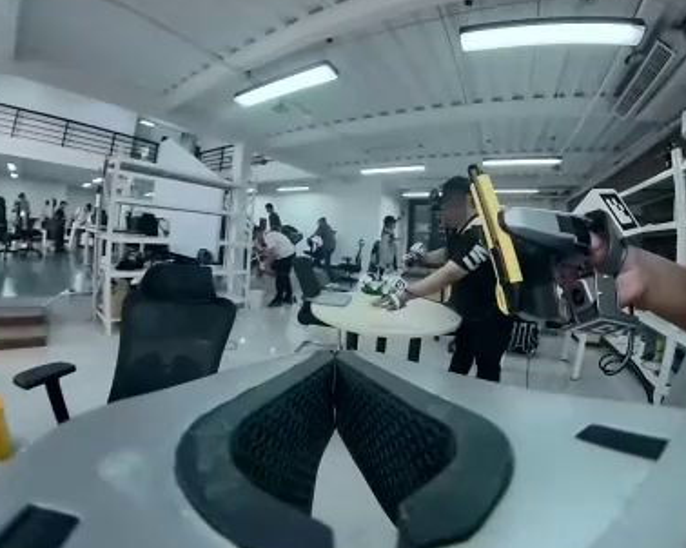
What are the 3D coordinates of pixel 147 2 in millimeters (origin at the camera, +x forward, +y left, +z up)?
(1229, 1552, 2049)

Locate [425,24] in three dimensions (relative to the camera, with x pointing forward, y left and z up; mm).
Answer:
(1617, -695, 1953)

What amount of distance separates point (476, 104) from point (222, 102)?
11.090ft

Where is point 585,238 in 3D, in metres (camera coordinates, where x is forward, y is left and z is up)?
(0.238, -0.253, 0.026)

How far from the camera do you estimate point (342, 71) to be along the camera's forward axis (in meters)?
2.404

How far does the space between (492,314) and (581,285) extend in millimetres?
1510

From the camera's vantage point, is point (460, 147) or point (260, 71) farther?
point (460, 147)

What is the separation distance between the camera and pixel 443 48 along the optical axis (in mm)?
1896

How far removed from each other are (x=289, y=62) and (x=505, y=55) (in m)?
2.128

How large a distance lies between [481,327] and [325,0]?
2522mm

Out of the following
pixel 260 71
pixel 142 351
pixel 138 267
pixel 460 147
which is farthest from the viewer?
pixel 460 147

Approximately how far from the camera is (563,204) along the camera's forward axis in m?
4.669

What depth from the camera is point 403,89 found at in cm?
271.5

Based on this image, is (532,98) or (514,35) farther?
(532,98)

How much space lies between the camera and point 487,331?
1626 millimetres

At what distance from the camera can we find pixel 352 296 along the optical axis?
90.07 inches

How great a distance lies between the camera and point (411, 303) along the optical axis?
2106 millimetres

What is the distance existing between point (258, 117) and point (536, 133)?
425.8 centimetres

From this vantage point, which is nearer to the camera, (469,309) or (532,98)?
(469,309)

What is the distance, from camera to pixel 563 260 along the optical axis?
0.254 meters

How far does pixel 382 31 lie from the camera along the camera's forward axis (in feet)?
5.736

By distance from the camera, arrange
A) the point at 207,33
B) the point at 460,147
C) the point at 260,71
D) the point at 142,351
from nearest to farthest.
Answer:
the point at 142,351 < the point at 207,33 < the point at 260,71 < the point at 460,147

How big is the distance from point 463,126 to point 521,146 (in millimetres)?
1385
